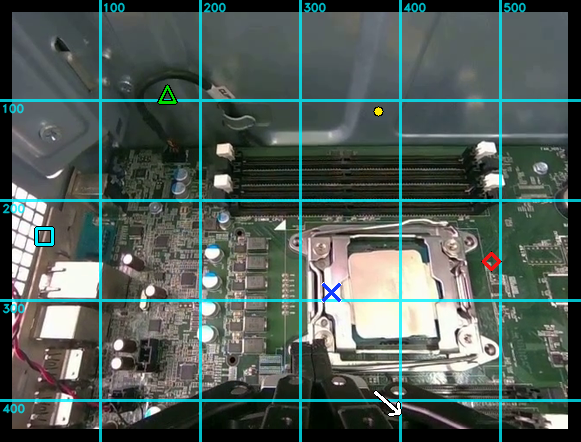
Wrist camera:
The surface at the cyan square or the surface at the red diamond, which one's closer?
The surface at the cyan square

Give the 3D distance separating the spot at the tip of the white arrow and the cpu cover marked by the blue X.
75 millimetres

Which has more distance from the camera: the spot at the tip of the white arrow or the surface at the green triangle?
The surface at the green triangle

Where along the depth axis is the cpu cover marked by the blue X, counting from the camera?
173 millimetres

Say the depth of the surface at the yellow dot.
187 millimetres

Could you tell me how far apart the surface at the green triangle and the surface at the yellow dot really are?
110 millimetres

